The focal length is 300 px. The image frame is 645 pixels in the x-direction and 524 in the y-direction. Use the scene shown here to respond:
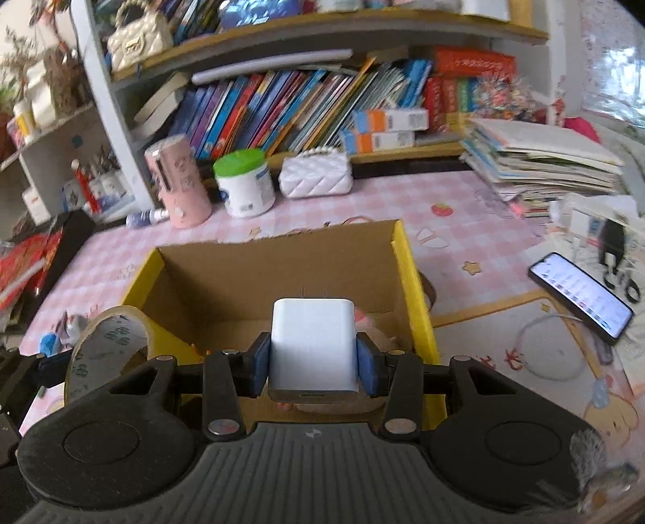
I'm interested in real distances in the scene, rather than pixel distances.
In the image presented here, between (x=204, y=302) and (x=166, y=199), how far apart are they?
0.278 meters

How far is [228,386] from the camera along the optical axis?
0.072 metres

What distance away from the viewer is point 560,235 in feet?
1.131

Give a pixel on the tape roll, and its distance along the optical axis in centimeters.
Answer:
[107,342], 15.5 centimeters

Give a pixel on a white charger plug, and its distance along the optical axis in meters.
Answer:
(312, 342), 0.120 meters

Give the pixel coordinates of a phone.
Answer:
(581, 296)

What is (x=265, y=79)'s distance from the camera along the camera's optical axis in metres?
0.510

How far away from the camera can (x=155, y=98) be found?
48.4 centimetres

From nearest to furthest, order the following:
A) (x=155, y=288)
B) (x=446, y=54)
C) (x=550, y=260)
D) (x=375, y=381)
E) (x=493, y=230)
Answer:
(x=375, y=381) < (x=155, y=288) < (x=550, y=260) < (x=493, y=230) < (x=446, y=54)

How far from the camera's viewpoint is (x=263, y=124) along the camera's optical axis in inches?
22.38

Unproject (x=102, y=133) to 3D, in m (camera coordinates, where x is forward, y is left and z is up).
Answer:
(0.707, 0.658, 0.423)

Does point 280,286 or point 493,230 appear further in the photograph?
point 493,230

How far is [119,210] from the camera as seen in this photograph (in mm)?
683

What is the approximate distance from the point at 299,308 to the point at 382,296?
0.600 ft

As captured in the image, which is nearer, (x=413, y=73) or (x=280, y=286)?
(x=280, y=286)

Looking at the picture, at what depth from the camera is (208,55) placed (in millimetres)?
480

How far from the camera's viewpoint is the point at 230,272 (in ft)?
0.942

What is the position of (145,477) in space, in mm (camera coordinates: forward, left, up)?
(39, 30, -38)

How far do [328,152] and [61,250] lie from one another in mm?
636

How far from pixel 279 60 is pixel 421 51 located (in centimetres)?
32.6
